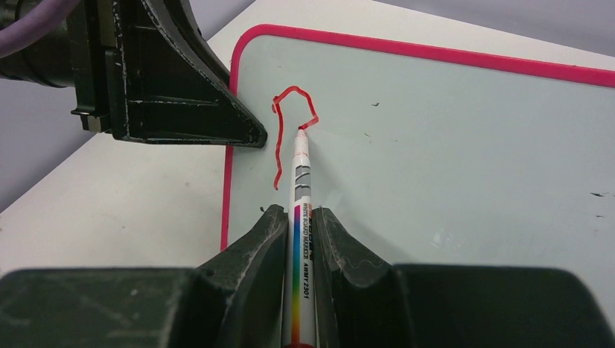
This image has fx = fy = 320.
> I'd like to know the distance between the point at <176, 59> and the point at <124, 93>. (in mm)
33
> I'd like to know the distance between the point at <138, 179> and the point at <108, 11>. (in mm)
340
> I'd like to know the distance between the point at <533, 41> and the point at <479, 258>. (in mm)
448
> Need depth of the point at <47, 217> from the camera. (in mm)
448
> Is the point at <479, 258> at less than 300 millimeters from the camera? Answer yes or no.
Yes
